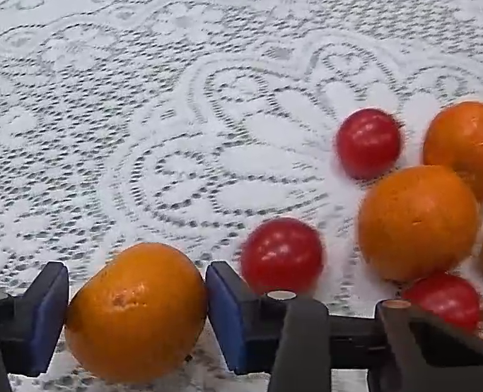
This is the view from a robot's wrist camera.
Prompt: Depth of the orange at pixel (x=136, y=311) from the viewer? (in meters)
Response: The camera is 0.133 meters from the orange at pixel (x=136, y=311).

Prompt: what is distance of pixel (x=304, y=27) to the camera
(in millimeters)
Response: Approximately 331 millimeters.

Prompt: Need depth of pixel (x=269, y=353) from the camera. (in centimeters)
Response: Looks like 10.9 centimeters.

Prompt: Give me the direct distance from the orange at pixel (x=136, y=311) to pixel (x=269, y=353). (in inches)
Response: Somewhere around 1.6 inches.

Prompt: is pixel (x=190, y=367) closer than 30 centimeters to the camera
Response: yes

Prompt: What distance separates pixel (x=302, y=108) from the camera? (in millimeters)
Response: Close to 269 millimeters.

